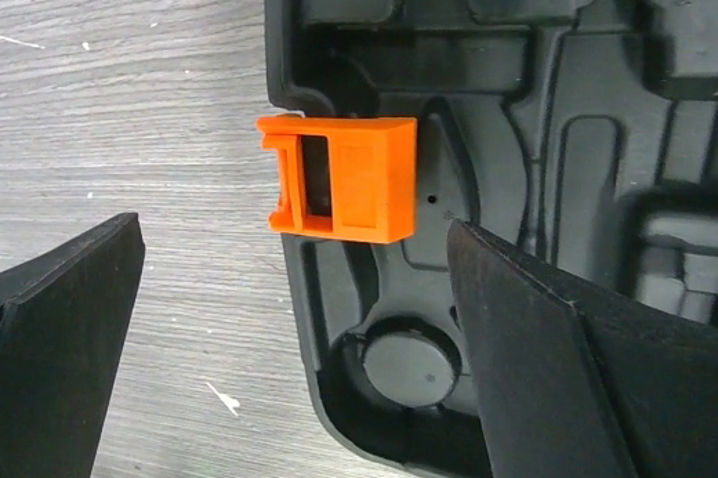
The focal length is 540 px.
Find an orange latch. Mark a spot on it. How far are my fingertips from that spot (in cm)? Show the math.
Where the fingertips would meet: at (293, 228), depth ≈ 14.9 cm
Orange latch: at (343, 178), depth ≈ 15.4 cm
Ahead = object depth - fingertip depth = 15.4 - 14.9 = 0.5 cm
Right of the fingertips ≈ 1.4 cm
Down from the fingertips ≈ -1.4 cm
Total distance = √(ahead² + right² + down²) = √(0.5² + 1.4² + (-1.4)²) = 2.0 cm
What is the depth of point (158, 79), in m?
0.22
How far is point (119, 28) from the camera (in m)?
0.22
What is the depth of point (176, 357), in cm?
28.2
